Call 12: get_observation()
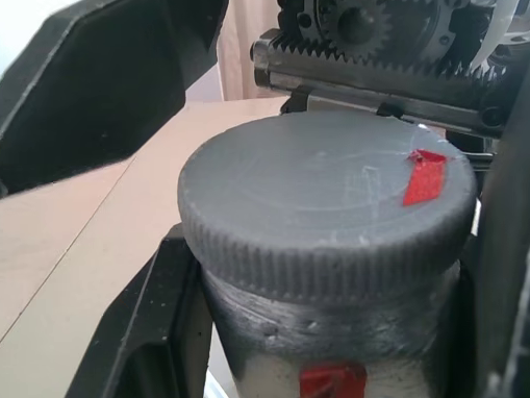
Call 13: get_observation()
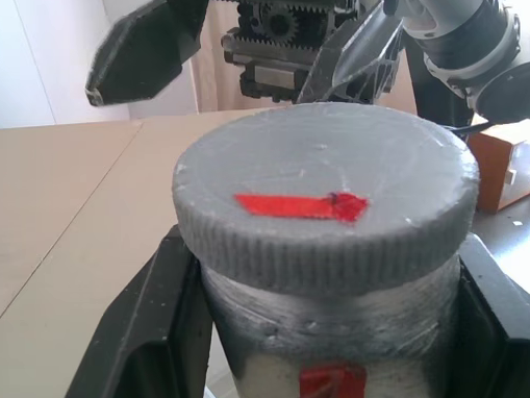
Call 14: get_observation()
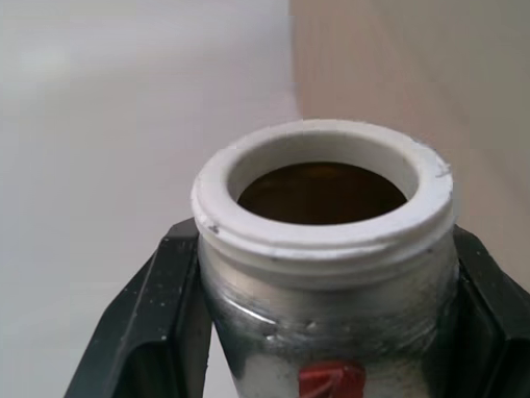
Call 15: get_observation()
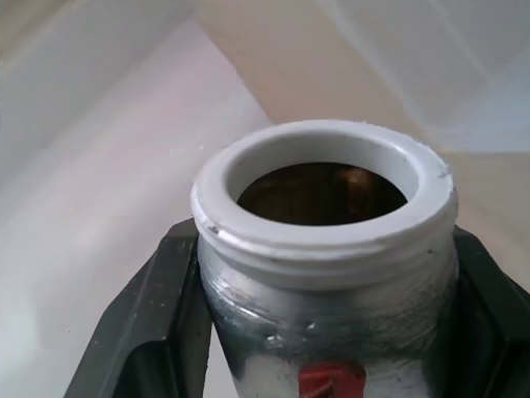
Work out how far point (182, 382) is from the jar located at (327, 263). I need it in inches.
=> 1.2 inches.
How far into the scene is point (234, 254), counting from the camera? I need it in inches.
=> 2.4 inches.
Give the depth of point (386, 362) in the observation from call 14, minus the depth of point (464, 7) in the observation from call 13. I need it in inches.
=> -7.2 inches.
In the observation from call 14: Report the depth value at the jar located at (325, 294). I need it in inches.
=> 2.3 inches.
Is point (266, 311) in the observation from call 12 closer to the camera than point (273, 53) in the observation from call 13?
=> Yes.
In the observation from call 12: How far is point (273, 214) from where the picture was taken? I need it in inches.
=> 2.3 inches.
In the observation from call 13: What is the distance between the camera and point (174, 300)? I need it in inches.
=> 2.6 inches.
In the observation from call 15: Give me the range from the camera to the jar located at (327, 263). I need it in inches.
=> 2.2 inches.
